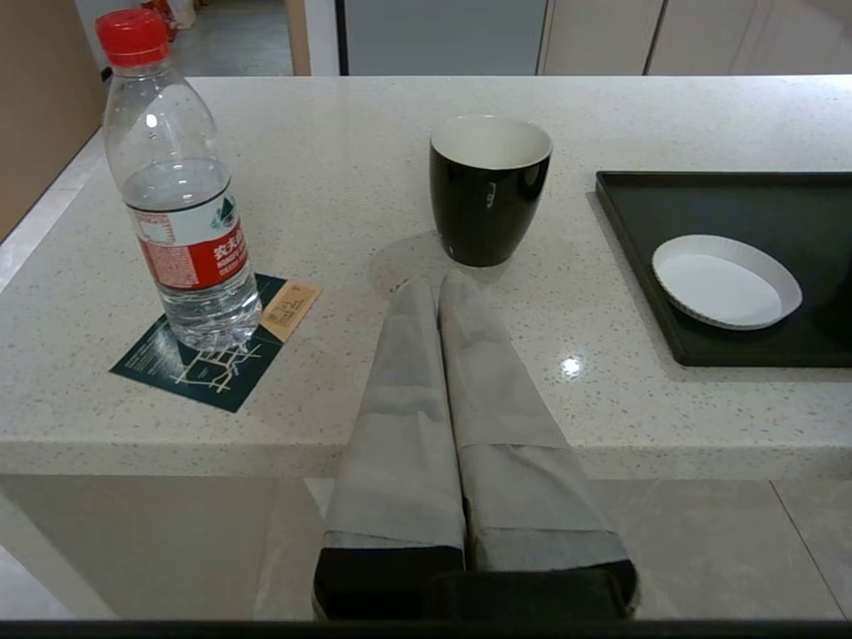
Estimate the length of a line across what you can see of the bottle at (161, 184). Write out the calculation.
Real span ≈ 5.8 cm
Opposite edges: (122, 196), (225, 165)
Span in pixels = √((225 − 122)² + (196 − 165)²) = 108 px
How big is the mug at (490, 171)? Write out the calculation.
Real span ≈ 12.1 cm
Opposite edges: (487, 265), (492, 115)
Span in pixels = √((492 − 487)² + (265 − 115)²) = 150 px
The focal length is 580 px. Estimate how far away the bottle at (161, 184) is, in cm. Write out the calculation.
Distance = focal length × real span / span in pixels = 580 × 5.8 / 108 = 31.1 cm
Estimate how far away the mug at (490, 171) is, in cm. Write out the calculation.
Distance = focal length × real span / span in pixels = 580 × 12.1 / 150 = 46.8 cm
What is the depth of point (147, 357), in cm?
39.2
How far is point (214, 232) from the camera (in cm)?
33.6
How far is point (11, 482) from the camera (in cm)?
39.1
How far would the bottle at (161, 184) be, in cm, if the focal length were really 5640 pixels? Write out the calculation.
Distance = focal length × real span / span in pixels = 5640 × 5.8 / 108 = 302.9 cm
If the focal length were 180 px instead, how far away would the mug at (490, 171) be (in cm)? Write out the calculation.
Distance = focal length × real span / span in pixels = 180 × 12.1 / 150 = 14.5 cm
